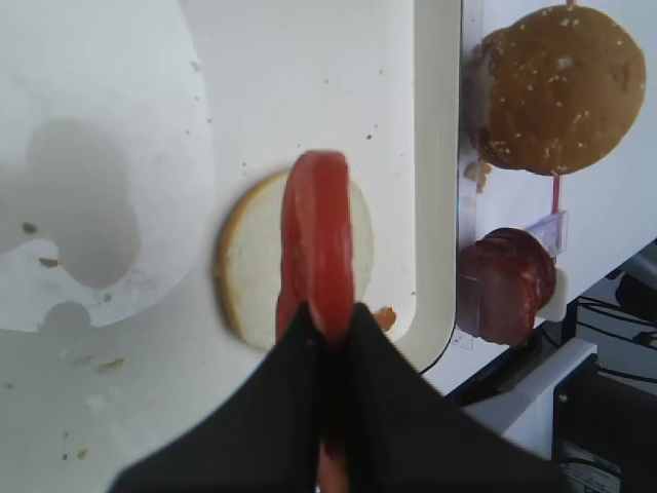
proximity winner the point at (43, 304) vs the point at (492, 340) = the point at (43, 304)
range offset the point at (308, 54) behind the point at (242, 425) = 0.163 m
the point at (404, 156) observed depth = 0.289 m
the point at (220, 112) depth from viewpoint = 0.207 m
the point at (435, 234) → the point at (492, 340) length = 0.078 m
